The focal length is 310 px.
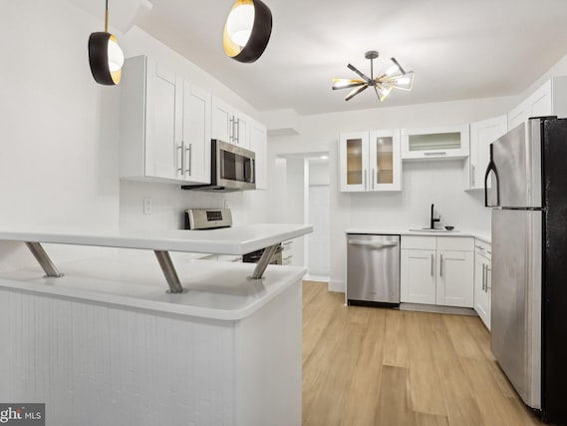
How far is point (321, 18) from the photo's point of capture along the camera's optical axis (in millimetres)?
2298

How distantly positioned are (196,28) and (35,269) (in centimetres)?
199

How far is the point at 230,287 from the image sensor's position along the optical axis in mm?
1160

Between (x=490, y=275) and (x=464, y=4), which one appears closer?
(x=464, y=4)

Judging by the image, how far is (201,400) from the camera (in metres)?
1.00

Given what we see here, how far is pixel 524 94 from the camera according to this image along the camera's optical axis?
364 centimetres

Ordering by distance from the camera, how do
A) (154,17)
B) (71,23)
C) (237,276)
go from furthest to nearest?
(154,17), (71,23), (237,276)

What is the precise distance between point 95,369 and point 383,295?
3239mm

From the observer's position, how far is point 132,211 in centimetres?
233

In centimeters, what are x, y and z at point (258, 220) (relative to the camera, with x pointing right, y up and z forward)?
(-35, -12, 452)

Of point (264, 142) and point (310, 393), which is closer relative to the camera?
point (310, 393)

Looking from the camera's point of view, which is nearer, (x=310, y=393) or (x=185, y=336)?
(x=185, y=336)

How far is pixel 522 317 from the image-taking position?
5.99ft

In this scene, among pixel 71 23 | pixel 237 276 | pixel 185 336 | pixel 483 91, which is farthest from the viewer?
pixel 483 91

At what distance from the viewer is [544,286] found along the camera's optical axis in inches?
67.9

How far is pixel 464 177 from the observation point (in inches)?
155

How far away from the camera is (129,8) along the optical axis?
6.62 feet

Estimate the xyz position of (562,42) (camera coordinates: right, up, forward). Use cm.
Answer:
(232, 142, 252)

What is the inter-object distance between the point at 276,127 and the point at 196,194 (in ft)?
6.35

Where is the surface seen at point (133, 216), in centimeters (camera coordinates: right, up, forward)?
(-110, -3, 234)

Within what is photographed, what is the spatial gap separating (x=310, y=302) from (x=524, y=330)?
8.47 ft

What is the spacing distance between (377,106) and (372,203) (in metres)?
1.35

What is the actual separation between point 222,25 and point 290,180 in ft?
11.6
